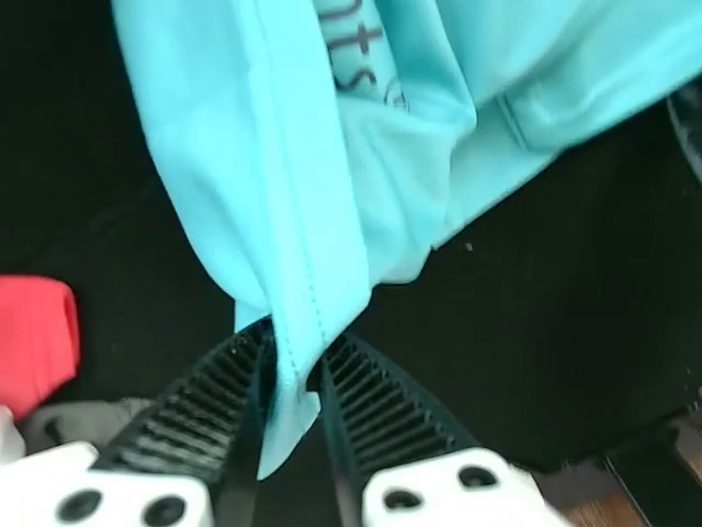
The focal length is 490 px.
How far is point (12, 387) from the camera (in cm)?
22.7
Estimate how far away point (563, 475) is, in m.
0.282
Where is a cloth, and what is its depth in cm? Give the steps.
Location: (40, 343)
Endpoints: (39, 277), (39, 402)
Span in pixels = 402 - 277 = 125 px
Actual span: about 6.0 cm
Depth = focal length * actual span / span in pixels = 490 * 6.0 / 125 = 23.5 cm
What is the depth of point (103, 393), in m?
0.251
